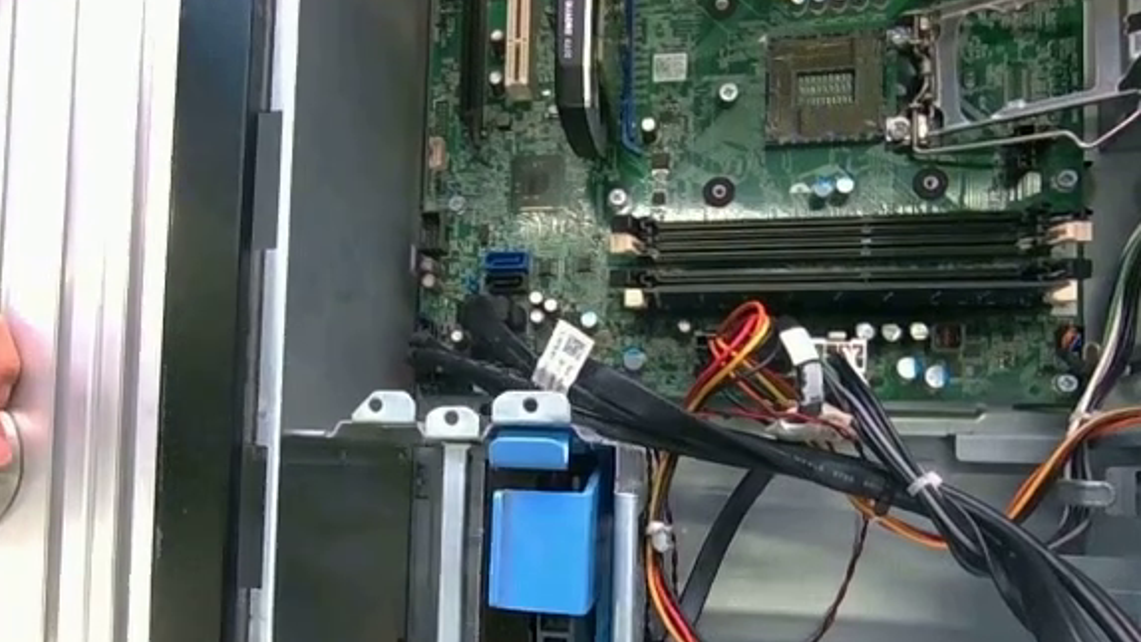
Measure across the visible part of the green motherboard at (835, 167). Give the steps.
Physical size ≈ 24.3 cm
Edges: (429, 156), (1088, 174)
Size in pixels = √((1088 − 429)² + (174 − 156)²) = 659 px
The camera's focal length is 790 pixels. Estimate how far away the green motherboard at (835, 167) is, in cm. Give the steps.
Distance from the camera = focal length × physical size / size in pixels = 790 × 24.3 / 659 = 29.1 cm
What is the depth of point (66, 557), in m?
0.39
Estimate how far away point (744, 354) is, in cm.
23.4
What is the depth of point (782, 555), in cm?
30.8
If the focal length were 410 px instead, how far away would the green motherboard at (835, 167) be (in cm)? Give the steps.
Distance from the camera = focal length × physical size / size in pixels = 410 × 24.3 / 659 = 15.1 cm
